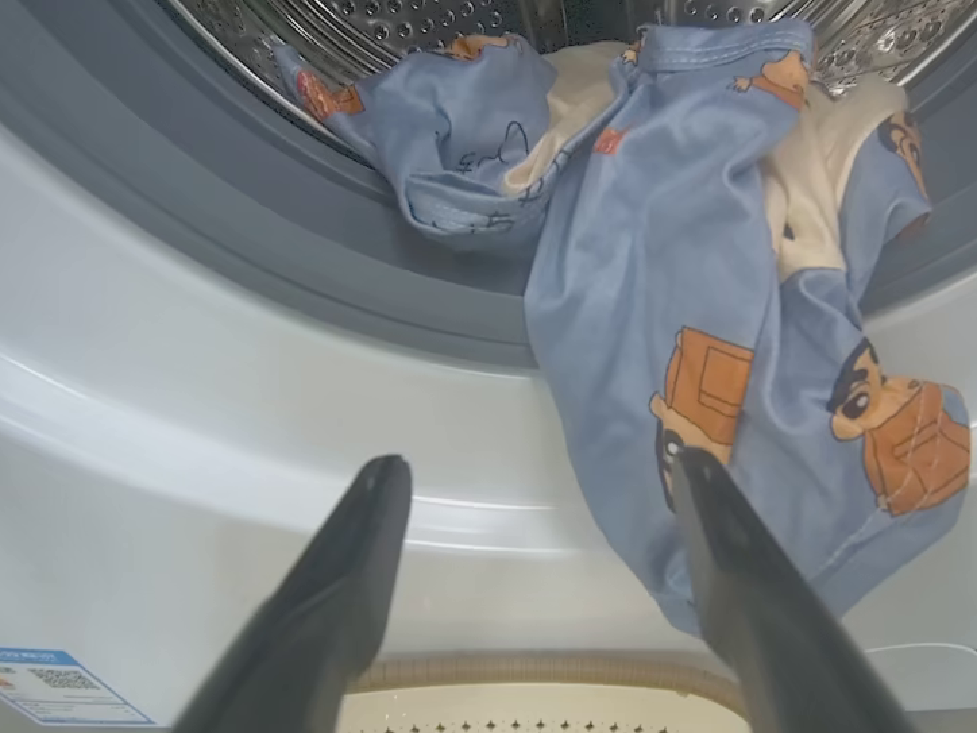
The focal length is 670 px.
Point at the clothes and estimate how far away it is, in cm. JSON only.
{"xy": [668, 273], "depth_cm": 16.9}
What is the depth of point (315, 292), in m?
0.188
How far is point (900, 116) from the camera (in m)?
0.175
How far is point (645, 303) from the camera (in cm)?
17.2
